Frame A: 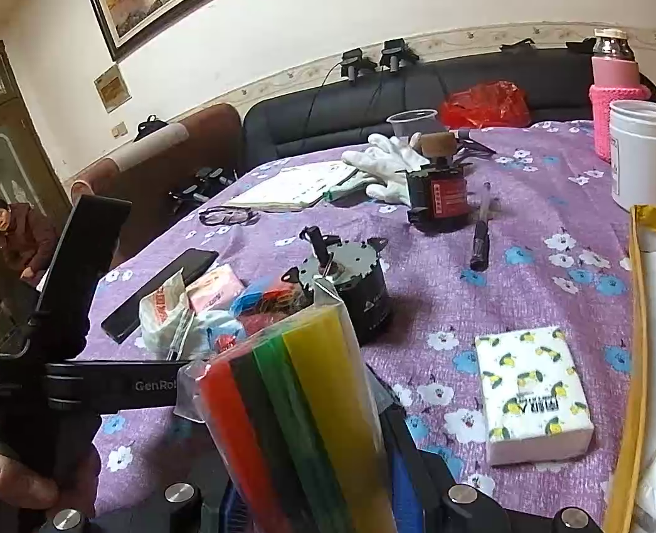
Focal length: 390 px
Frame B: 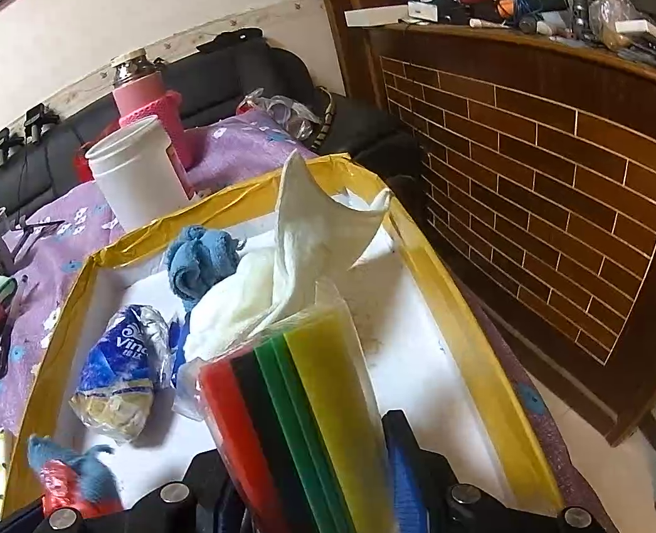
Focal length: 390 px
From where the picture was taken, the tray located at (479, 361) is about 13.2 cm away.
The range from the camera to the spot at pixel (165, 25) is 130.8 cm.
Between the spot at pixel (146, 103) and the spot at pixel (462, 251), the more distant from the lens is the spot at pixel (462, 251).
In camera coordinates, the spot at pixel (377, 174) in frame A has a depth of 48.2 cm.
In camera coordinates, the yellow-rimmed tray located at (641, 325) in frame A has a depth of 15.8 cm.
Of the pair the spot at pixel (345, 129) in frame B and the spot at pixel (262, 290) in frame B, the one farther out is the spot at pixel (345, 129) in frame B.
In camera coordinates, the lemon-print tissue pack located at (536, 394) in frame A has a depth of 15.9 cm.
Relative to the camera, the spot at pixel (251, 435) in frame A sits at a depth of 7.8 cm.
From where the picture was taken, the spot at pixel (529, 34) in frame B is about 58.0 cm away.
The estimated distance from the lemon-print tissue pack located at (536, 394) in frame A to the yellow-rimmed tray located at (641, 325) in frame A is 7.9 cm.
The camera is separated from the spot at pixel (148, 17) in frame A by 175.3 cm.
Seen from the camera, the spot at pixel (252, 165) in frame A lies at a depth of 177.3 cm.
